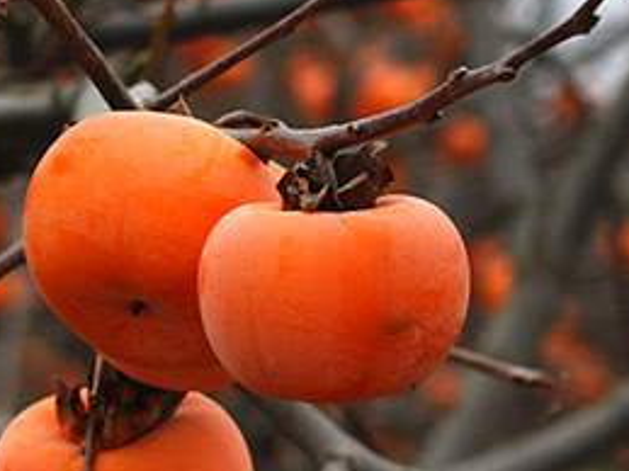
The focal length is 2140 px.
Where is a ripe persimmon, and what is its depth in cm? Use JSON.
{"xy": [137, 236], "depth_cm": 53.0}
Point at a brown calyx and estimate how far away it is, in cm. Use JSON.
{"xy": [110, 411], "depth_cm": 60.3}
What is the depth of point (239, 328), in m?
0.516
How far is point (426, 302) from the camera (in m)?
0.525
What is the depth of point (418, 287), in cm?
52.3
